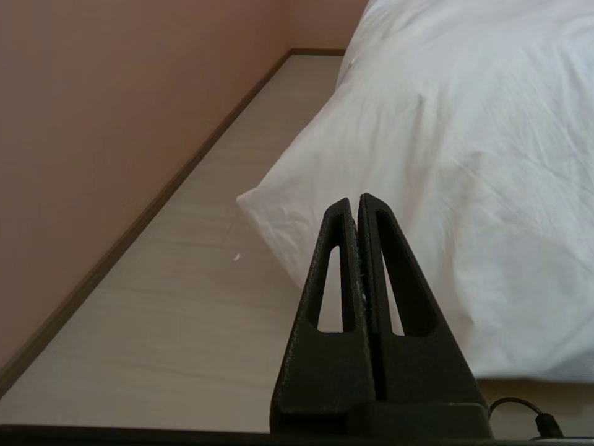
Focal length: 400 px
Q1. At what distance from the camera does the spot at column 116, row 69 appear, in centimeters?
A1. It's 113.8cm away.

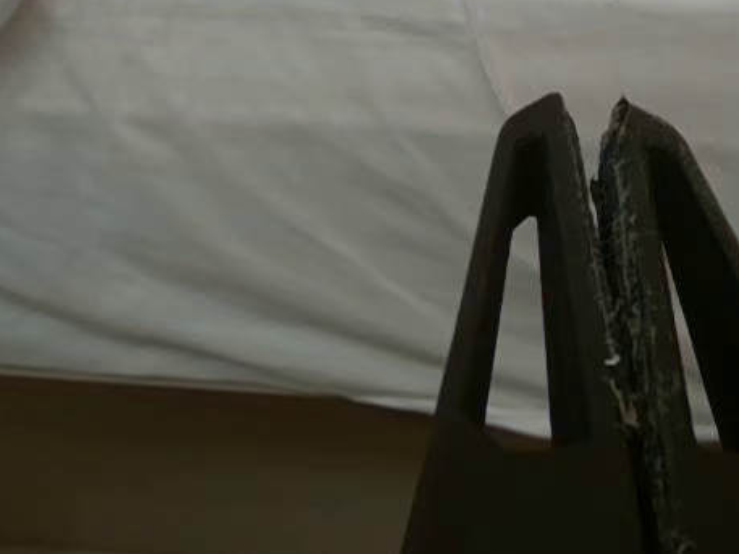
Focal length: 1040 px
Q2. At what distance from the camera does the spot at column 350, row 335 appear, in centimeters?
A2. It's 53.5cm away.

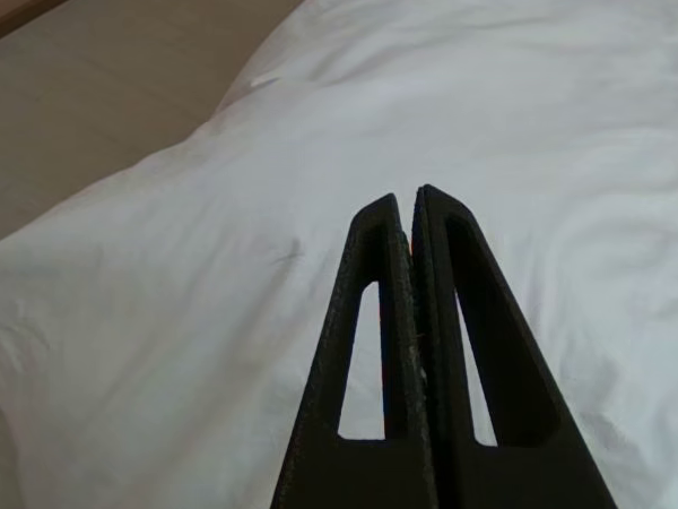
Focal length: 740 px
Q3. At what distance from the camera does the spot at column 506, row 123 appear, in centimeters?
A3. It's 65.1cm away.

